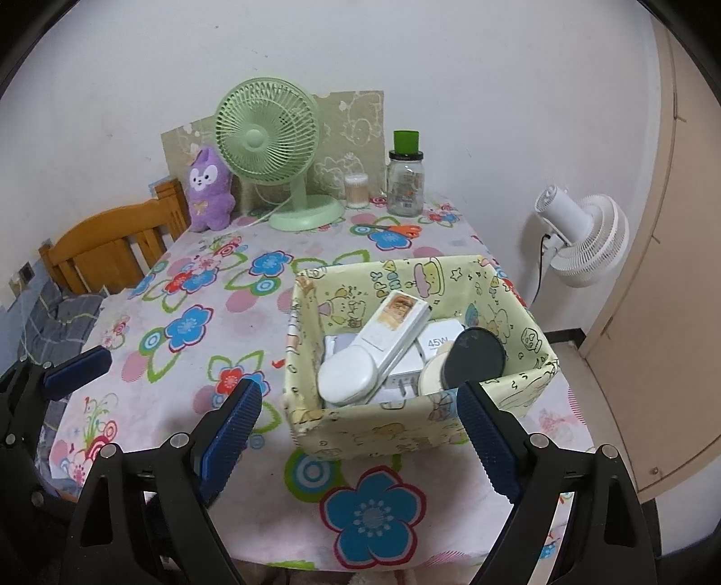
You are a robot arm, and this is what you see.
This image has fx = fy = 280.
Let me know the depth of the spot at (546,121). Use centimeters. Round it. -> Approx. 50 centimetres
What's the range from the camera to the spot at (535,297), in centimeters? Round it. -> Approx. 73 centimetres
Is it the spot at (338,362) or the spot at (554,117) that's closer to the camera? -> The spot at (338,362)
Tell me which of the spot at (530,187) and the spot at (330,236) is more distant from the lens. -> The spot at (530,187)
Is the spot at (279,371) less than 41 centimetres out from the lens? Reply YES or NO. -> YES
Please compute the straight-line distance between the spot at (330,236) and the spot at (530,187). Use centimeters. Round it. -> Approx. 61 centimetres
